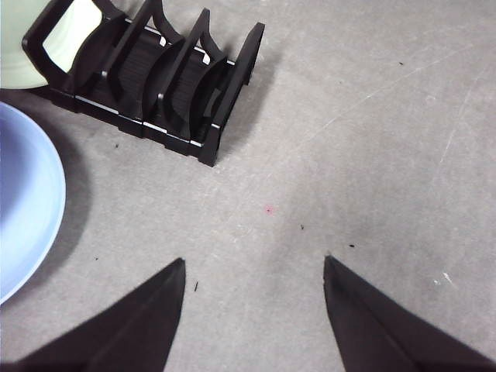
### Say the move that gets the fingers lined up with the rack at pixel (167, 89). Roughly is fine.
70 millimetres to the left / 42 millimetres up

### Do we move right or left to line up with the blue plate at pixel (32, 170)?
left

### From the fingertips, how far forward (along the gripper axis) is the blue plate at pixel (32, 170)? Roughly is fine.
181 millimetres

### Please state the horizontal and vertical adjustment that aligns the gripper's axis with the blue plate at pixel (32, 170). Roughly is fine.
191 millimetres to the left / 25 millimetres down

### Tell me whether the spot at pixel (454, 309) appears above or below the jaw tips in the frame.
below

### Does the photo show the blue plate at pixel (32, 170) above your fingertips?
yes

